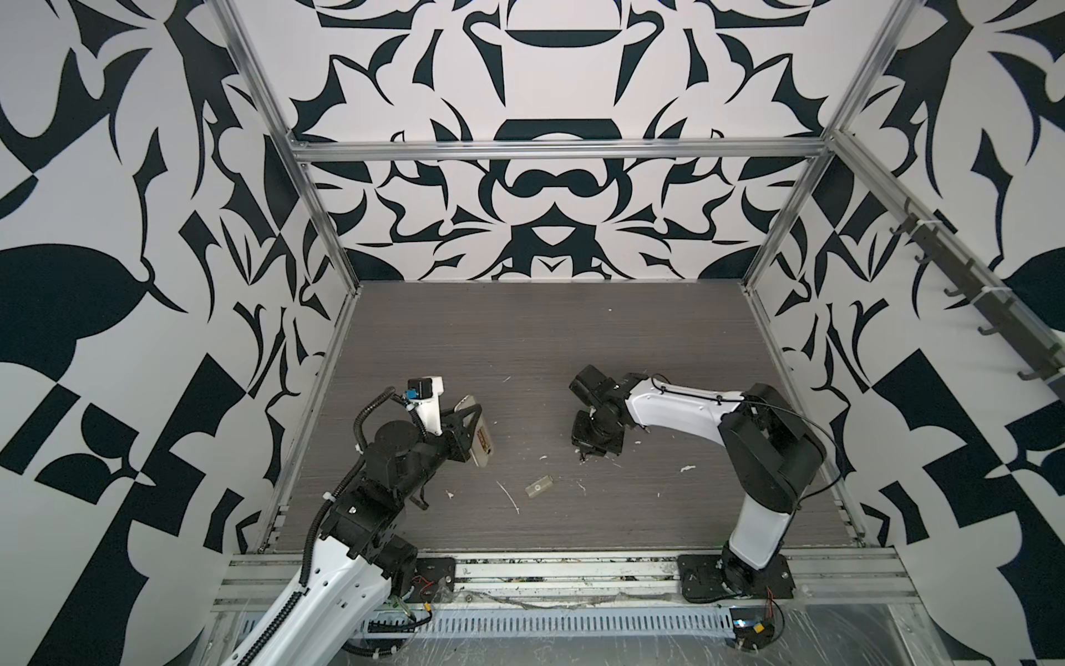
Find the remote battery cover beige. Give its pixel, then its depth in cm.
(546, 482), 86.6 cm
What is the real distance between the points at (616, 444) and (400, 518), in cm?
43.0
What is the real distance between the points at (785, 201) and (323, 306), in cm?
123.6
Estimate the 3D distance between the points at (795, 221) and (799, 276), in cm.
14.6
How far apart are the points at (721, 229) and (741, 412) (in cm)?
75.3
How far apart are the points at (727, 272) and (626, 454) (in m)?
0.688
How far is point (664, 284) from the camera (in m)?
1.261
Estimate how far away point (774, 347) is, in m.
1.147
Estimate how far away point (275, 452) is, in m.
0.910
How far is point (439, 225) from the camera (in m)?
1.121
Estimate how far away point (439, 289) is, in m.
1.223
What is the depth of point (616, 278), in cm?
126.8
